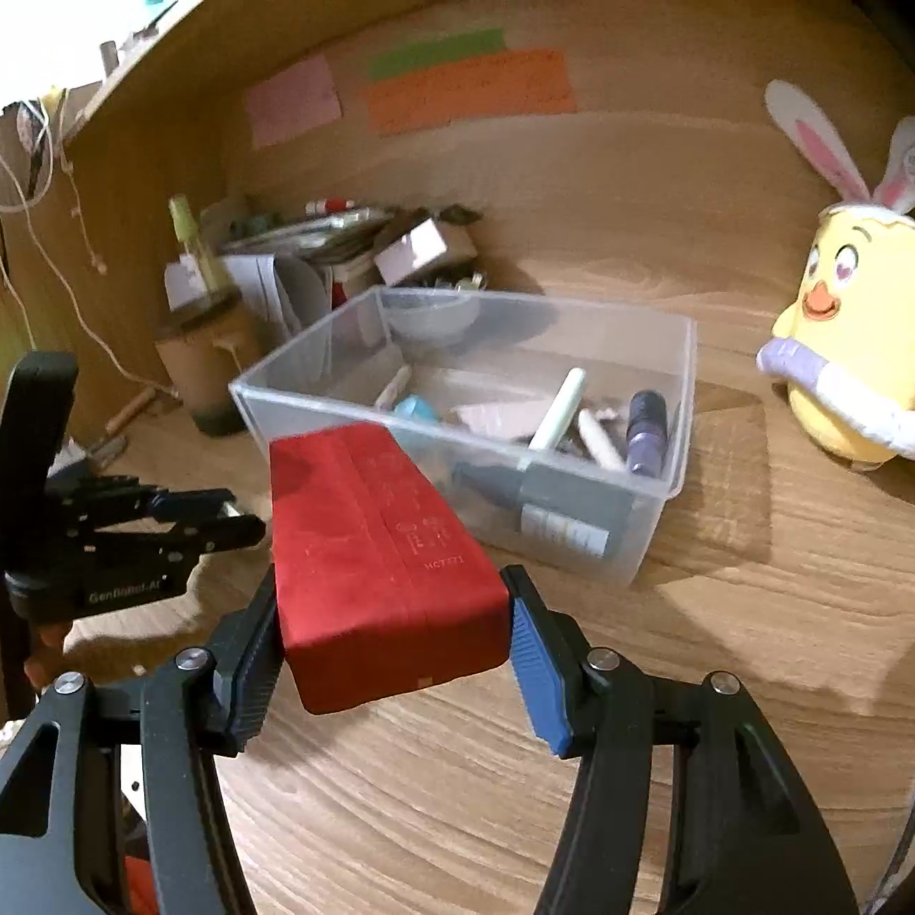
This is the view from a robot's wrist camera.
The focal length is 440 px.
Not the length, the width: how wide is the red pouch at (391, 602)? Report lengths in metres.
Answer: The physical width of the red pouch at (391, 602) comes out to 0.054 metres.
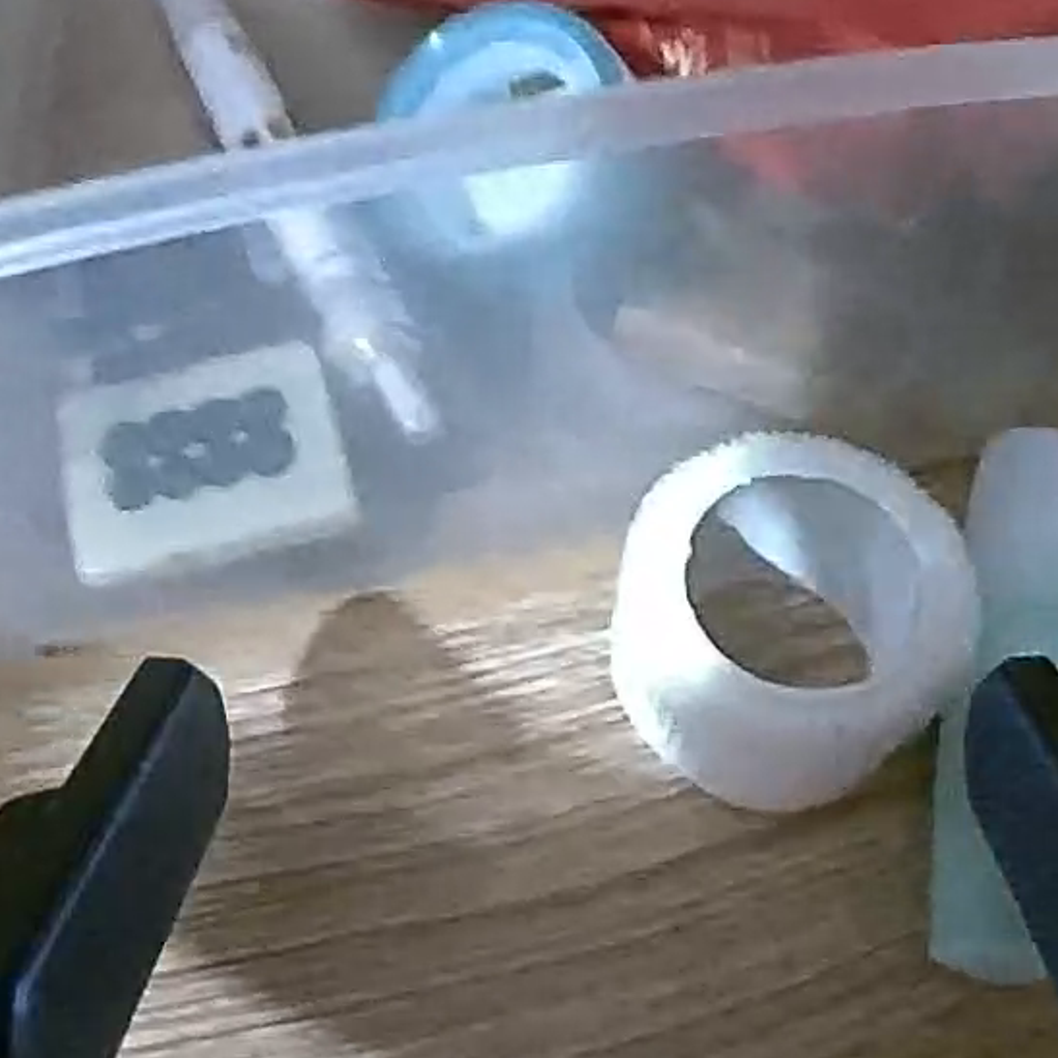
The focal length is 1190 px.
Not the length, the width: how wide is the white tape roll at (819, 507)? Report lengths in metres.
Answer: The physical width of the white tape roll at (819, 507) comes out to 0.041 metres.
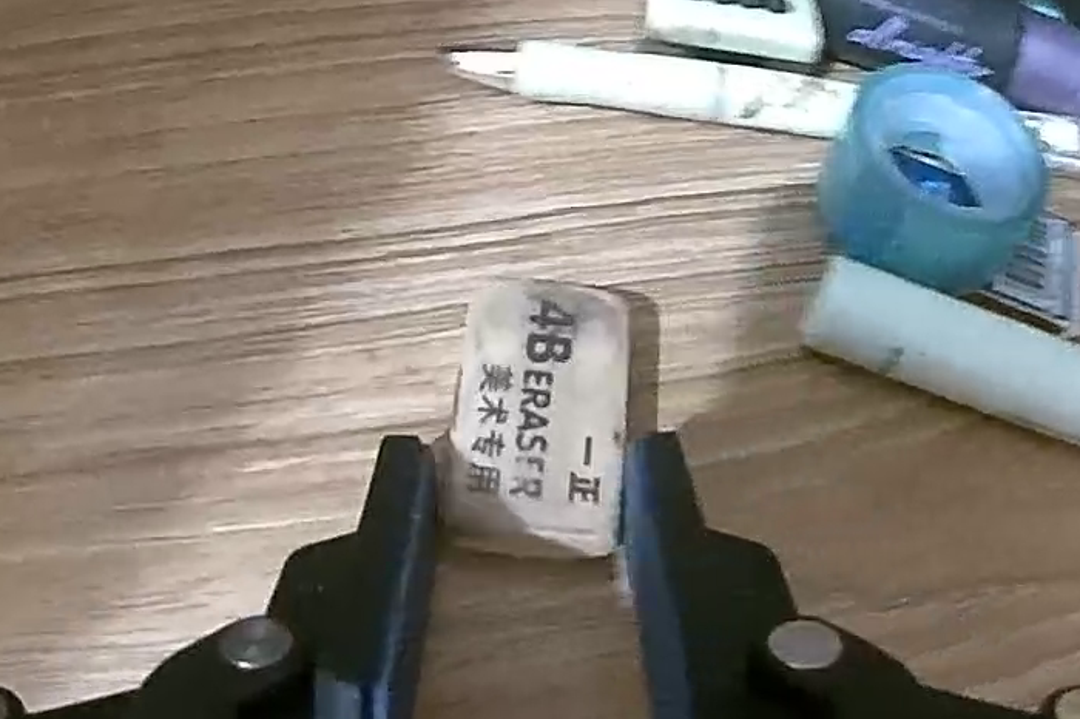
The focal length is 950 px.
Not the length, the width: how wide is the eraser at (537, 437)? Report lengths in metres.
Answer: The physical width of the eraser at (537, 437) comes out to 0.024 metres.
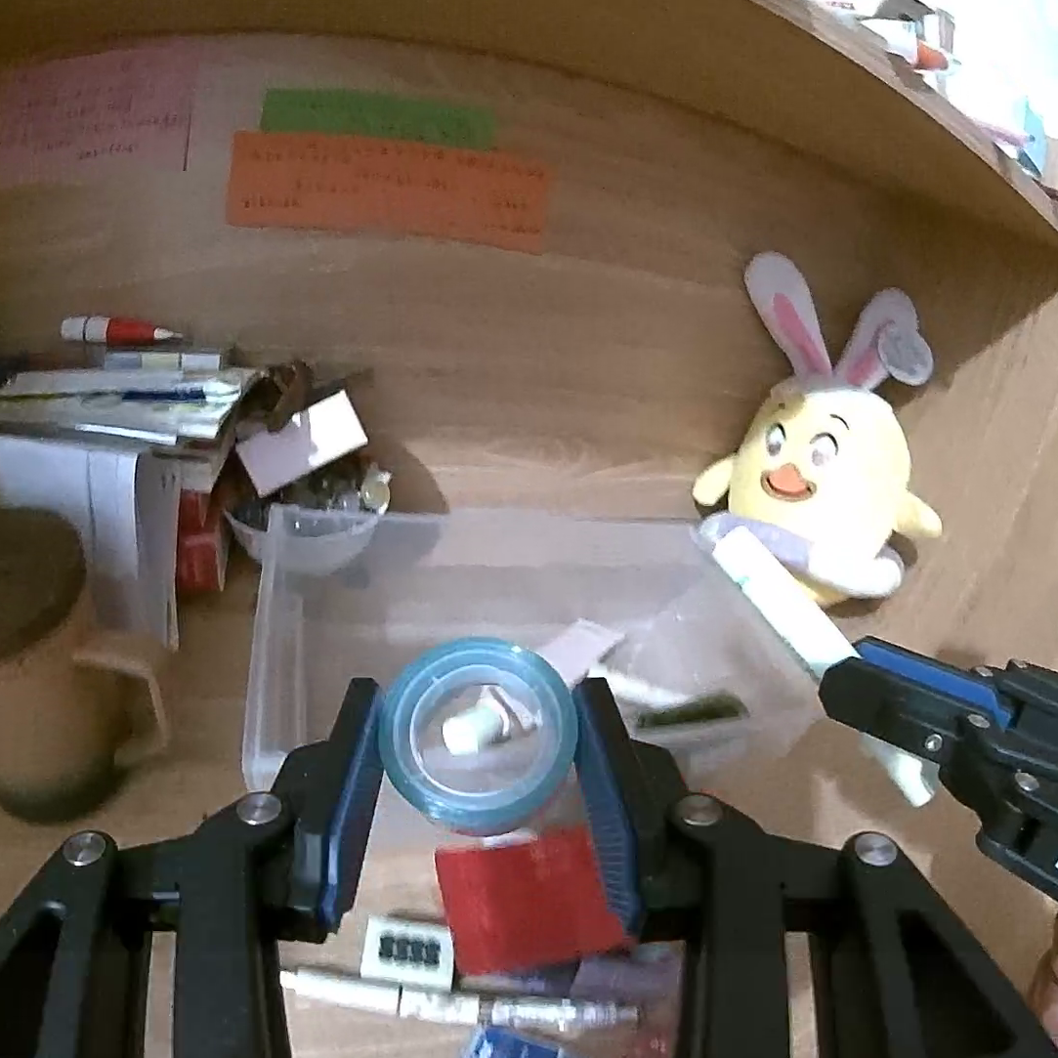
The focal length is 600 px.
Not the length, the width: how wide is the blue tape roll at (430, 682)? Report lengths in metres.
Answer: The physical width of the blue tape roll at (430, 682) comes out to 0.038 metres.
